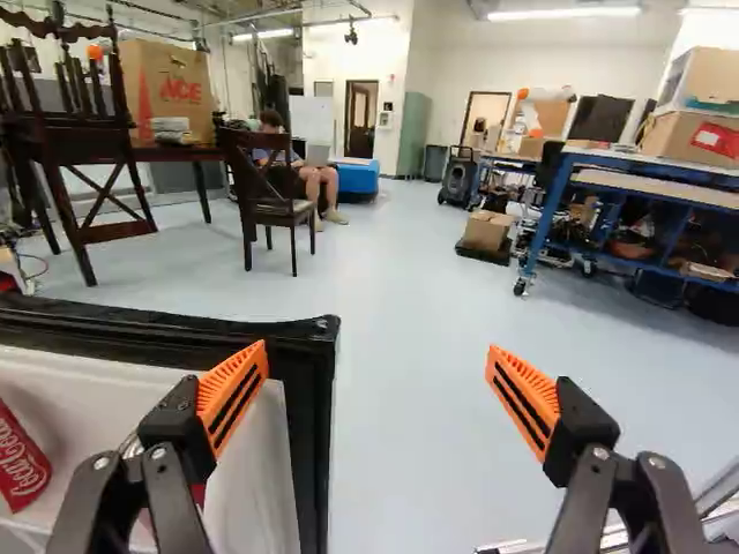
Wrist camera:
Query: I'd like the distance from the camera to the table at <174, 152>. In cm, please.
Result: about 183.8 centimetres
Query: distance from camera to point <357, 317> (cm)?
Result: about 163.2 centimetres
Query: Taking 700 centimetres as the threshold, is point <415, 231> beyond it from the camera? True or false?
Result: false
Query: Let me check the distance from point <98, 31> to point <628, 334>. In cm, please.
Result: about 354.9 centimetres
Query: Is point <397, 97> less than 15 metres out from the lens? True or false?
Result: true
